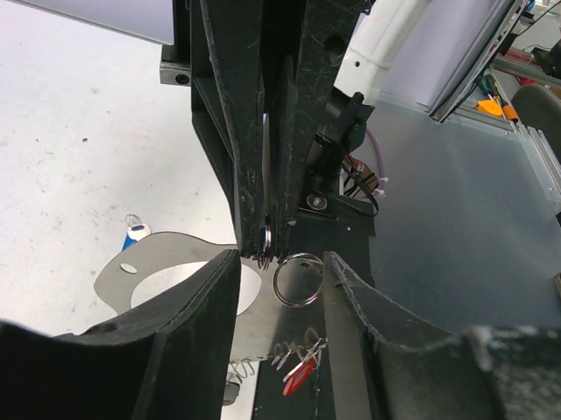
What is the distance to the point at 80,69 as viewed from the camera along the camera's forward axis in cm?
62.1

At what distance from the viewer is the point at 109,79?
0.624 meters

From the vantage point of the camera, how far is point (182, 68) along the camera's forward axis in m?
0.175

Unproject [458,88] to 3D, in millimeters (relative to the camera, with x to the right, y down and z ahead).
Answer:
(355, -243, 745)

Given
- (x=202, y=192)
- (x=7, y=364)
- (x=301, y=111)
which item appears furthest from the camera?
(x=202, y=192)

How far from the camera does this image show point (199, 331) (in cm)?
8.7

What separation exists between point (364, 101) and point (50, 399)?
1.555 ft

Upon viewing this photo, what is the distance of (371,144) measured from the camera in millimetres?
683

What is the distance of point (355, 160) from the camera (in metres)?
0.642

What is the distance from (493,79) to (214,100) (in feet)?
3.698

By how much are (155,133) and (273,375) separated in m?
0.381

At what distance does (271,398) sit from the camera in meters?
0.371

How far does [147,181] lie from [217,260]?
0.411m

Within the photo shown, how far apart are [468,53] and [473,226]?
1.102 ft

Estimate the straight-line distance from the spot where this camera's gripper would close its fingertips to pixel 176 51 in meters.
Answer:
0.104

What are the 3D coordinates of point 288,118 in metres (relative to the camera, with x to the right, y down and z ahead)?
(0.003, -0.033, 0.136)

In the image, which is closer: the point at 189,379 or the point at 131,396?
the point at 131,396

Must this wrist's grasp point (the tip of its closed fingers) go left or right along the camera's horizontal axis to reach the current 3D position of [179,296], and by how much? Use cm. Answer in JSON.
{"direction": "left", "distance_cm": 2.5}

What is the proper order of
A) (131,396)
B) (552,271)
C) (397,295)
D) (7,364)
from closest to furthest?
(7,364), (131,396), (397,295), (552,271)

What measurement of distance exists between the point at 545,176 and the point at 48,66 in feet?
3.069

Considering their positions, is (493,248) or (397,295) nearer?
(397,295)

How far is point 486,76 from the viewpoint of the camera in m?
1.036

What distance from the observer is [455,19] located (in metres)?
0.698

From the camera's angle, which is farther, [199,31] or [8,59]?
[8,59]

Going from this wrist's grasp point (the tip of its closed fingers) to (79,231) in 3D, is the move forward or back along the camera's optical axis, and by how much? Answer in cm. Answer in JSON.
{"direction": "forward", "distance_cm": 29.0}

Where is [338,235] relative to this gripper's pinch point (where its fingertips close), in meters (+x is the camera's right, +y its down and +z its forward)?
(0.081, 0.017, 0.373)

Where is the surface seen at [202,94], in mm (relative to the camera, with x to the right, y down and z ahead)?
(-33, -48, 161)
